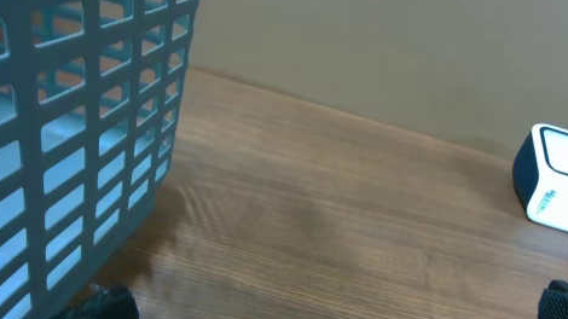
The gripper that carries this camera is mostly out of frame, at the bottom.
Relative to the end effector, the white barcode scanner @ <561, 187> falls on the right.
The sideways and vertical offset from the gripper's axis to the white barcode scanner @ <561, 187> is 25.6 cm right and 15.2 cm down.
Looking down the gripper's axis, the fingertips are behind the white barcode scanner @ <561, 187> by 32.8 cm.
